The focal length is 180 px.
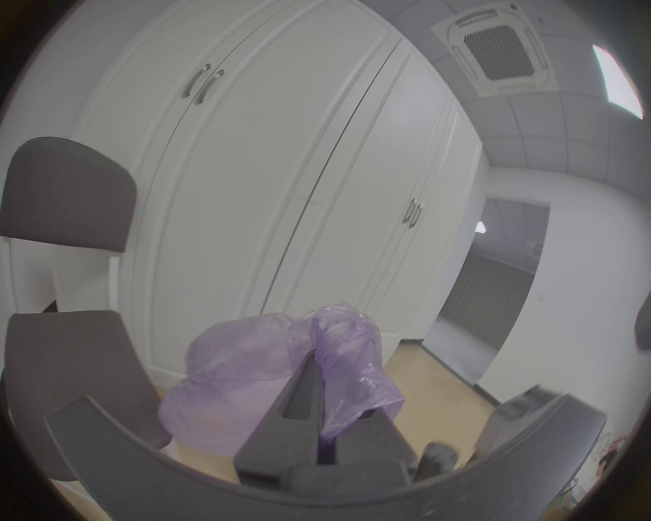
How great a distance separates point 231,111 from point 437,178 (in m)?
0.793

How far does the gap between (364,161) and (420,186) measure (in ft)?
0.943

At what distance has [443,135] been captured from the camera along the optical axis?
1.940 ft

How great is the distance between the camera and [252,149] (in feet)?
1.222

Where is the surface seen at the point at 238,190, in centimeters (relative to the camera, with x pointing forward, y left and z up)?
(39.3, 21.7, 17.7)

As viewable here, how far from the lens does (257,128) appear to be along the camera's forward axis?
1.176 ft

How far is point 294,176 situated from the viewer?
1.432ft

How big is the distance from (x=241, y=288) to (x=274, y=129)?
1.444 feet

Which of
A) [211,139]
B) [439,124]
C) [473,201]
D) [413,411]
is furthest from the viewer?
[473,201]

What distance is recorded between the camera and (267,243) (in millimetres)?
465

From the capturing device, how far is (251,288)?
1.594 ft

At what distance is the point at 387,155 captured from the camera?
521 mm

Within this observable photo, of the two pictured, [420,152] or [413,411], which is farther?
[413,411]

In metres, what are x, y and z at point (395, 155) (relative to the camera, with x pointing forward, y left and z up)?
(0.533, -0.245, 0.371)

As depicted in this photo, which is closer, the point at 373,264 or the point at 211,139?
the point at 211,139

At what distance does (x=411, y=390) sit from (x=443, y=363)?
3.726ft

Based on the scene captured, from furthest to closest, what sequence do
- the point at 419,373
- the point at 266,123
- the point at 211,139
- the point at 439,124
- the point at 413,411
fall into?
the point at 419,373 → the point at 413,411 → the point at 439,124 → the point at 266,123 → the point at 211,139

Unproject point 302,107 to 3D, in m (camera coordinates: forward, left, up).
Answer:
(0.379, 0.061, 0.416)

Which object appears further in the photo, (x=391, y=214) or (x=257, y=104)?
(x=391, y=214)

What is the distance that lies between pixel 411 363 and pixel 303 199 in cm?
198.3

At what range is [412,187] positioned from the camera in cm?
60.3

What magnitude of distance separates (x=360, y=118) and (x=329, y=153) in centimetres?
17.0

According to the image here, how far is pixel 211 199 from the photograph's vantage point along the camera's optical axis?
37.4cm
